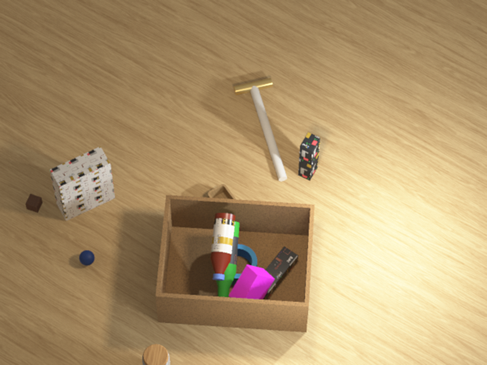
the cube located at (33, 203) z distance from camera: 4.7 m.
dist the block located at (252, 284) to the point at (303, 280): 0.2 m.
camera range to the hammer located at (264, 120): 4.9 m.
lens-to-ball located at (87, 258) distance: 4.7 m.
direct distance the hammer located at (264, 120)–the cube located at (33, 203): 0.7 m.
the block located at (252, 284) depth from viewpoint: 4.5 m.
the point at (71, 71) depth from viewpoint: 5.0 m.
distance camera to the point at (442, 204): 4.8 m.
